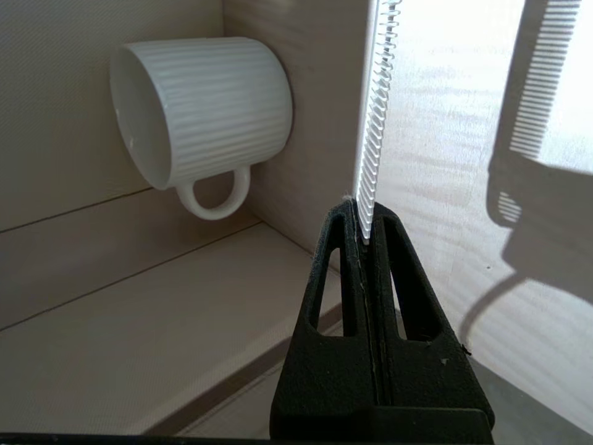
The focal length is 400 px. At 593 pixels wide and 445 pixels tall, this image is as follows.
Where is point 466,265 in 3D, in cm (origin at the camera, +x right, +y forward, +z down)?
(9.7, 22.2, 2.4)

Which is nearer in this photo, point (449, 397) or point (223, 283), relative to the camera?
point (449, 397)

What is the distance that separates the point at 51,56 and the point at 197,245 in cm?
16.4

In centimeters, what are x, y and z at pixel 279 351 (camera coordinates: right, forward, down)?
(-1.0, 25.8, 8.2)

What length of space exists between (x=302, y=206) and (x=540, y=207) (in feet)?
0.591

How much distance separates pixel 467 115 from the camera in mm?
193

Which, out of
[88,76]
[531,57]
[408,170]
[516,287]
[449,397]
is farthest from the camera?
[88,76]

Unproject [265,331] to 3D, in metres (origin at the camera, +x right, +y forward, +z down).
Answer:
(-0.019, 0.264, 0.071)

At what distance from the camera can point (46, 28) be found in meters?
0.257

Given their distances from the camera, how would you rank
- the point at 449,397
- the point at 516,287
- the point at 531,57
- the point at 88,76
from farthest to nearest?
1. the point at 88,76
2. the point at 516,287
3. the point at 531,57
4. the point at 449,397

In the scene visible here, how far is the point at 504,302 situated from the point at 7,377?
0.920ft

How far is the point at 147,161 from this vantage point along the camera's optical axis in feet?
0.962

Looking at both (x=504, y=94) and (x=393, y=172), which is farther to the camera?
(x=393, y=172)

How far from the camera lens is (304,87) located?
10.90 inches

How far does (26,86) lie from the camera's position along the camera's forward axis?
10.38 inches

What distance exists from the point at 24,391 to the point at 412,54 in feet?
0.906

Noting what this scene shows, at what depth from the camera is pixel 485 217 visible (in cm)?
20.3

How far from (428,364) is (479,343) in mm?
183

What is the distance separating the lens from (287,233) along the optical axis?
1.167 feet

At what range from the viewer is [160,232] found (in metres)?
0.336

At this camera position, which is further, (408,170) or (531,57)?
(408,170)

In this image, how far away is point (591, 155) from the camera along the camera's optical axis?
15.8 centimetres
